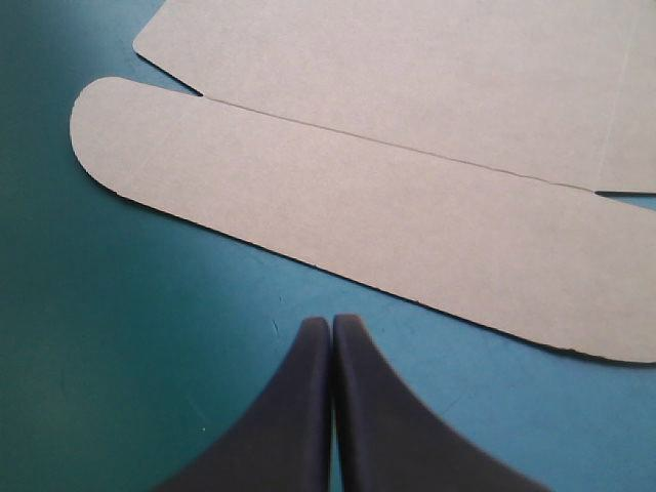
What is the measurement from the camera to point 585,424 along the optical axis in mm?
216

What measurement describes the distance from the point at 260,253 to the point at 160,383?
79 mm

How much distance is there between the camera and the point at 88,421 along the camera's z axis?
0.23m

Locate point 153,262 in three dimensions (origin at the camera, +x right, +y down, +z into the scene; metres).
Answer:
(-0.092, 0.023, 0.275)

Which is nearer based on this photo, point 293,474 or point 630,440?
point 293,474

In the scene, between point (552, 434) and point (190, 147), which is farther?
point (190, 147)

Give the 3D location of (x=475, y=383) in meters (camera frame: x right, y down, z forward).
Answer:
(0.068, 0.073, 0.228)

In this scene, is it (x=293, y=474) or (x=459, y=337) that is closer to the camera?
(x=293, y=474)

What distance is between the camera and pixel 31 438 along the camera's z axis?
9.08 inches

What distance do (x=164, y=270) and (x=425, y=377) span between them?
14.5cm

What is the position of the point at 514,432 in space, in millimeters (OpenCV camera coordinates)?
(80, 90, 217)

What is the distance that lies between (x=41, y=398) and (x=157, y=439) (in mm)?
62

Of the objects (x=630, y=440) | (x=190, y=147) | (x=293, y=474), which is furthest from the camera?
(x=190, y=147)

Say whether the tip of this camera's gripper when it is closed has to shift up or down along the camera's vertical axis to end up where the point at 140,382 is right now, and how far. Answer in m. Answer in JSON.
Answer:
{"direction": "down", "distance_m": 0.045}

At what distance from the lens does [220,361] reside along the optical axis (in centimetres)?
24.3

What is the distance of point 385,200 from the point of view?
0.27 meters

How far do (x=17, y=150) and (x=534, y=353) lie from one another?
321 millimetres

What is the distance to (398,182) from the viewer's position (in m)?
0.28

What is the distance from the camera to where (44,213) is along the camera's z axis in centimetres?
29.7

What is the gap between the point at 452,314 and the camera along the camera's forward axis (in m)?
0.24

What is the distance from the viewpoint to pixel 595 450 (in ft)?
0.69

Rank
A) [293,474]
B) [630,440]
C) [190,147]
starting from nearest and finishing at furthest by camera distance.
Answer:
[293,474]
[630,440]
[190,147]

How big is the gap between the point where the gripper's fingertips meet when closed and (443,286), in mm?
139

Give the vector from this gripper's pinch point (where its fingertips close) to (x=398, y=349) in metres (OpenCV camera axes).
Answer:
(0.033, 0.029, 0.119)

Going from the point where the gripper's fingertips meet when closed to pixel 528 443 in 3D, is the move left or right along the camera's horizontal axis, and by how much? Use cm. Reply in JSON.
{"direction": "right", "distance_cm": 8.4}

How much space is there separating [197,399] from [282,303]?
0.06 meters

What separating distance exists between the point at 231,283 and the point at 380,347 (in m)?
0.08
